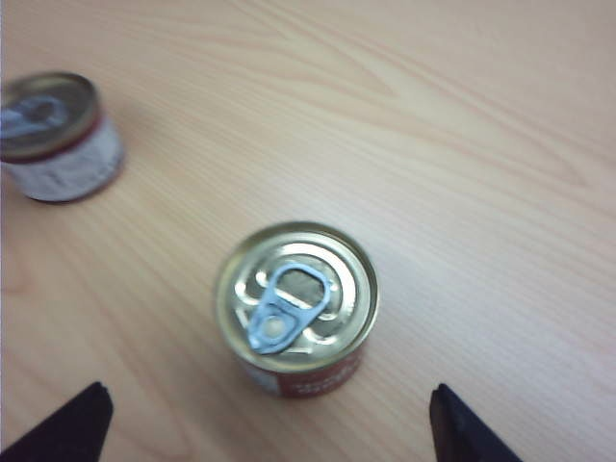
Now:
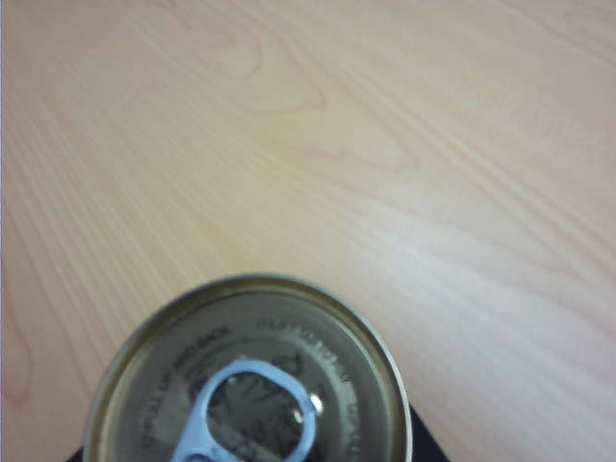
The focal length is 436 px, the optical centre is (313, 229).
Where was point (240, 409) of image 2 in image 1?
moved
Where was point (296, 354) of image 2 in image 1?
moved
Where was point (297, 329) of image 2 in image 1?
moved
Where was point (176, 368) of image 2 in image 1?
moved
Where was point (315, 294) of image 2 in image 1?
moved
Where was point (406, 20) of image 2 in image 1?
out of view
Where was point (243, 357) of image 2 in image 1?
moved
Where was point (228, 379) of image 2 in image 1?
moved
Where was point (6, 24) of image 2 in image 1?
out of view
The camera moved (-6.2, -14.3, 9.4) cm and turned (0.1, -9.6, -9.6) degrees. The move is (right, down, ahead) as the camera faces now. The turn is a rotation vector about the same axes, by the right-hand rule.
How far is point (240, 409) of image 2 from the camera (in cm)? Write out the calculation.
Same point in image 1: it moved, so can't triangulate
Estimated depth ~ 8.0 cm
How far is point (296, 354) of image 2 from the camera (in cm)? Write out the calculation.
Same point in image 1: it moved, so can't triangulate
Estimated depth ~ 8.4 cm
